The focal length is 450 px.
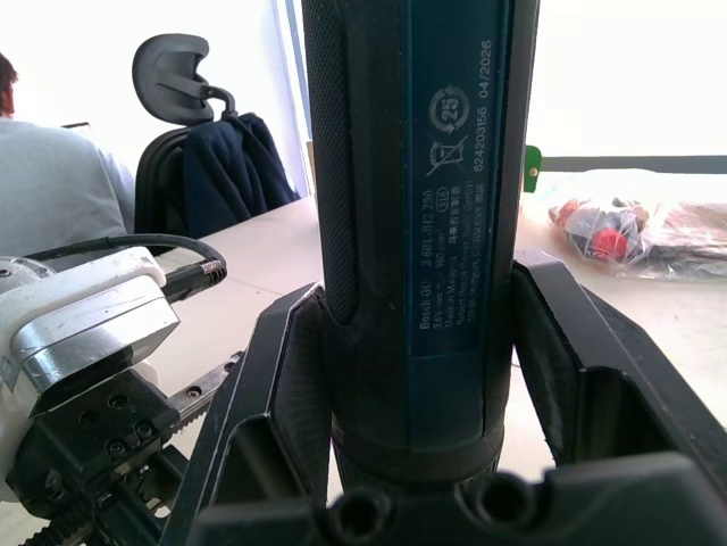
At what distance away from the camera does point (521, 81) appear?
64 mm

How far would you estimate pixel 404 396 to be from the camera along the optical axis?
3.05 inches

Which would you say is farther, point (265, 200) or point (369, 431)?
point (265, 200)

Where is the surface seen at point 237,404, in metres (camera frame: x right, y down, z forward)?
(-0.018, 0.019, 0.062)

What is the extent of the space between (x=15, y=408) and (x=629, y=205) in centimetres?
50.0

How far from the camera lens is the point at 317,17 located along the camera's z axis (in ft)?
0.20

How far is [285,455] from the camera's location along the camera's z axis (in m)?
0.06

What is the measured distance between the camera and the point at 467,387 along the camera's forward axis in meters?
0.08

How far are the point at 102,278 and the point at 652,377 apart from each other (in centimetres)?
11.6

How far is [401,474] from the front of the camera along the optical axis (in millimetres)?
84

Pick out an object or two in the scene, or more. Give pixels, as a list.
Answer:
- table (264, 253)

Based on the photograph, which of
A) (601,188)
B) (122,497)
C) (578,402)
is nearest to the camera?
(578,402)

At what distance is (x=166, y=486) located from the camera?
0.15 meters

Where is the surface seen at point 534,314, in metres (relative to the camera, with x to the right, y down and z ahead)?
(0.026, 0.007, 0.068)

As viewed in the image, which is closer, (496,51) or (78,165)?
(496,51)

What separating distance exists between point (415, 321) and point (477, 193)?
0.02 metres

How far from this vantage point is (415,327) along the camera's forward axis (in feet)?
0.24

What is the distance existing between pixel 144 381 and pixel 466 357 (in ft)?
0.39
